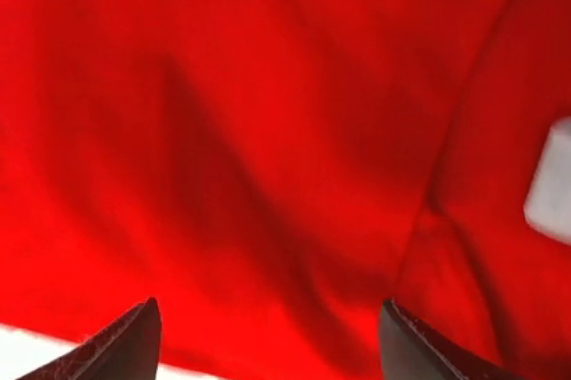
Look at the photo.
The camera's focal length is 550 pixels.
Prompt: How far is the red cloth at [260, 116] from my fingertips? Roughly is fine.
Response: 6 cm

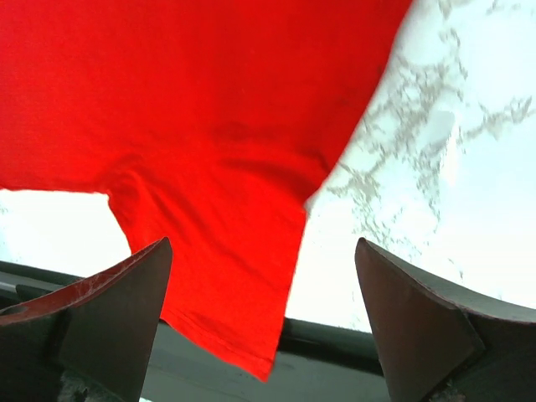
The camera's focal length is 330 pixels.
Prompt: How far is the red cloth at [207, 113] from my fingertips? Roughly is fine.
Response: 13 cm

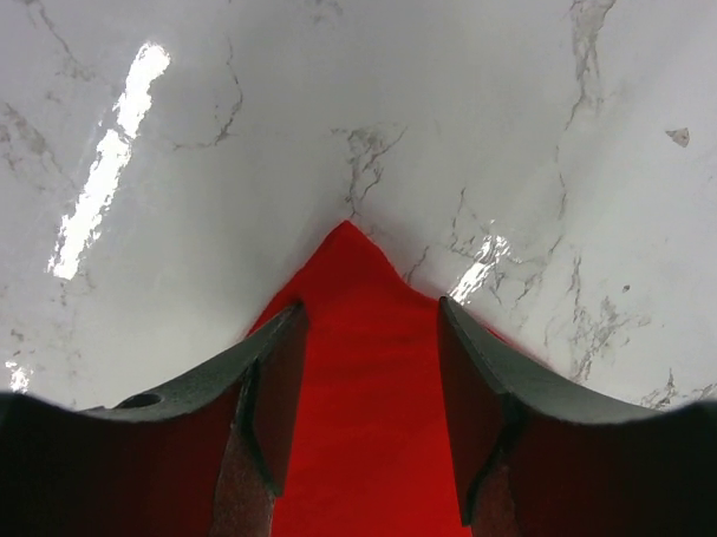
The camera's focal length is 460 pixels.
Prompt: How far is the red cloth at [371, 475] from my fingertips? Roughly is fine.
Response: 9 cm

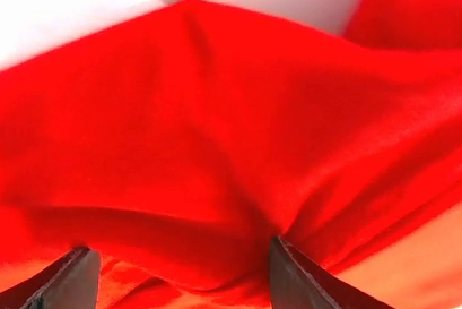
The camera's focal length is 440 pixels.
Prompt: How far is the red cloth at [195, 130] from my fingertips? Roughly is fine.
Response: 5 cm

